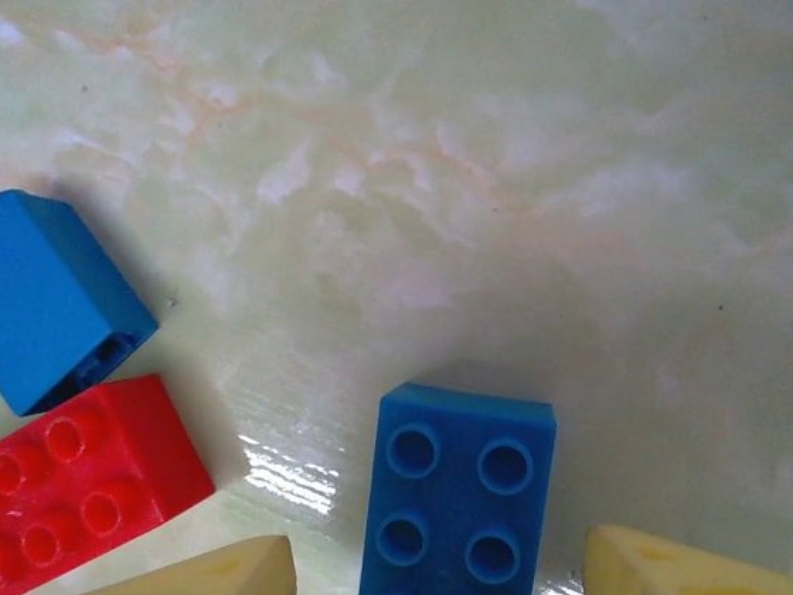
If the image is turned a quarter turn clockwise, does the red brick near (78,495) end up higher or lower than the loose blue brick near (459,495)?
higher
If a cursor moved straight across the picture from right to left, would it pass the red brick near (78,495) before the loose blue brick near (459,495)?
no
